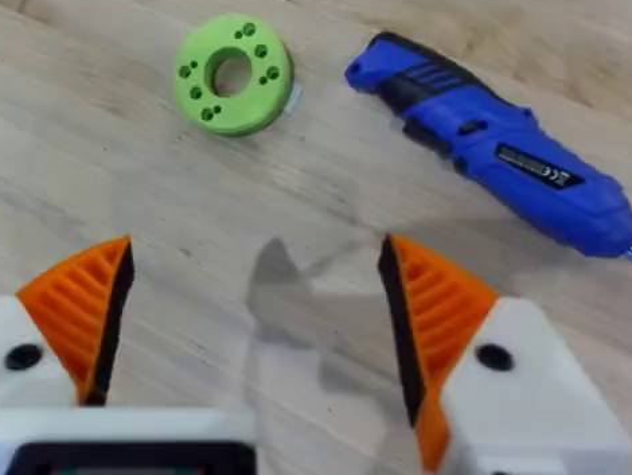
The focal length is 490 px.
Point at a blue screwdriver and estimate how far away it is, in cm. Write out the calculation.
Pixel: (496, 143)
Opposite edges: (482, 185), (533, 114)
Size in pixels = sqrt((533 - 482)**2 + (185 - 114)**2) = 87 px
True size ~ 5.3 cm
Depth = focal length * true size / size in pixels = 490 * 5.3 / 87 = 29.9 cm
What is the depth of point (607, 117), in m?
0.322
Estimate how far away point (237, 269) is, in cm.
38.4
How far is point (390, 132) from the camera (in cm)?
35.5
